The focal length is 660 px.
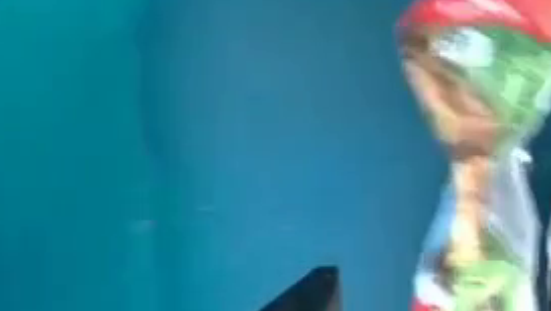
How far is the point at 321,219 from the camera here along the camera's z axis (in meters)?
0.19

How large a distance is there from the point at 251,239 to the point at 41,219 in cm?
5.6

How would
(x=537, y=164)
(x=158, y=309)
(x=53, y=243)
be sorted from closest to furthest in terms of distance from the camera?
(x=537, y=164)
(x=53, y=243)
(x=158, y=309)

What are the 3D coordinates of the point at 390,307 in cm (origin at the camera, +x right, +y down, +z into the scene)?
(3.4, 4.5, 18.8)

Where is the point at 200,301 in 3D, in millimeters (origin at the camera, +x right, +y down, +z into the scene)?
(-22, 45, 205)

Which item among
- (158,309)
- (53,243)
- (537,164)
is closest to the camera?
(537,164)

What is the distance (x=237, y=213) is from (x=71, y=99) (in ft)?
0.17

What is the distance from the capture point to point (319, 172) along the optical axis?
182 mm

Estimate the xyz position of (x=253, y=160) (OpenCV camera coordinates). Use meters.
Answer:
(-0.005, 0.002, 0.187)

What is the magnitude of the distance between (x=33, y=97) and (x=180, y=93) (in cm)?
3.7

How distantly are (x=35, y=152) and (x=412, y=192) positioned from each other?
9.7 centimetres

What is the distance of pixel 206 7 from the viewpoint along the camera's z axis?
0.18 metres

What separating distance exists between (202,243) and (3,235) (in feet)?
0.17

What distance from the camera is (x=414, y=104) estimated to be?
6.68 inches

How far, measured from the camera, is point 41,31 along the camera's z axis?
0.544 ft

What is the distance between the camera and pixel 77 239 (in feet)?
0.63

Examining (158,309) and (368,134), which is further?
(158,309)

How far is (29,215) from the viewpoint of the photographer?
178 mm

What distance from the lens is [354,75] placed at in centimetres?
17.2

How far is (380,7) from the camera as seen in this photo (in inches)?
6.53

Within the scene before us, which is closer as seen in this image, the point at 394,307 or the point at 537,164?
the point at 537,164

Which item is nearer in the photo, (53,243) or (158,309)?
(53,243)

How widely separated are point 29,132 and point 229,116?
4.9 centimetres
